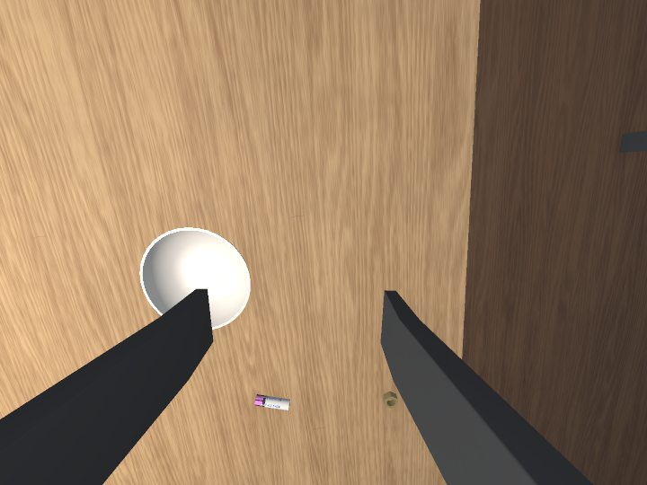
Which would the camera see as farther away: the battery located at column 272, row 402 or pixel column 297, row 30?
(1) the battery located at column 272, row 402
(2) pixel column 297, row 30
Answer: 1
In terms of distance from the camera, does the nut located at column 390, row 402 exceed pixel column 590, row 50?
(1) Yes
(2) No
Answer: 2
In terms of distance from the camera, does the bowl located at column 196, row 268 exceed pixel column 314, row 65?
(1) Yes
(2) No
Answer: 1
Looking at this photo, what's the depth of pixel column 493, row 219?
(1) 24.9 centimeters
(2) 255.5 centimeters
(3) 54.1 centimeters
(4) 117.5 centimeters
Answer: 4
